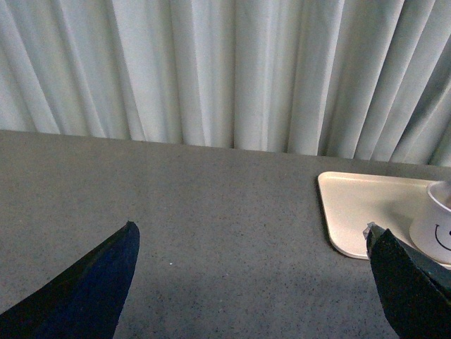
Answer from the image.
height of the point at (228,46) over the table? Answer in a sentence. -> Its height is 24.2 centimeters.
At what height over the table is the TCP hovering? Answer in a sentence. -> I'd estimate 23.6 centimeters.
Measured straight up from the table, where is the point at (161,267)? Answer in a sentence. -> It's 0.0 centimeters up.
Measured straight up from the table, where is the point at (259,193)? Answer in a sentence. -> It's 0.0 centimeters up.
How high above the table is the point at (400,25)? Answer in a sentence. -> It's 29.1 centimeters up.
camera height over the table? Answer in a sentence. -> It's 30.5 centimeters up.
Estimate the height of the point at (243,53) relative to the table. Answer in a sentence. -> It's 23.2 centimeters up.
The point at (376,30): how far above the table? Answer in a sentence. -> It's 28.2 centimeters up.
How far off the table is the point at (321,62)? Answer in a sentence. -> It's 22.3 centimeters up.
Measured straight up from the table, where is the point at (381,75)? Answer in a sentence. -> It's 20.4 centimeters up.
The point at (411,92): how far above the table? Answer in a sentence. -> It's 17.3 centimeters up.
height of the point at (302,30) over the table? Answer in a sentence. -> Its height is 27.7 centimeters.
